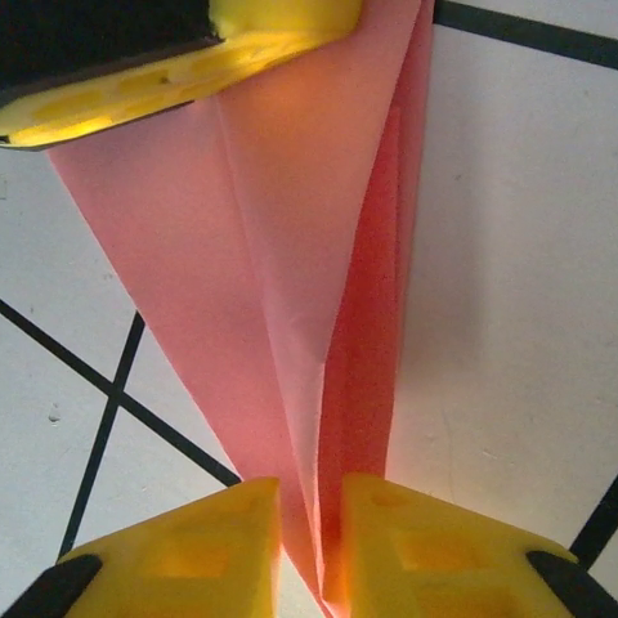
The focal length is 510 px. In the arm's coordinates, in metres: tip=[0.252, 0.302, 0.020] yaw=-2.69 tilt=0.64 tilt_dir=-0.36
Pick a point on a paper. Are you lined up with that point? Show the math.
Paper: pixel (224, 205)
Going straight down, the gripper lands at: (314, 496)
Gap right in the image ≈ -0.021 m
Gap up in the image ≈ 0.057 m
Image right, in the arm's axes = (cos(yaw), sin(yaw)) = (cos(-2.69), sin(-2.69)) = (-0.900, -0.436)
Image up, in the arm's axes = (-sin(yaw), cos(yaw)) = (0.436, -0.900)
Move = gap right * image right + gap up * image up = -0.021 * (-0.900, -0.436) + 0.057 * (0.436, -0.900) = (0.044, -0.042) m
Target = tip + move = (0.252, 0.302) + (0.044, -0.042) = (0.296, 0.260) m
Length of the move = sqrt(0.044^2 + (-0.042)^2) = 0.061 m
Lined up (within 0.02 m)? 0.061 >= 0.02, so no
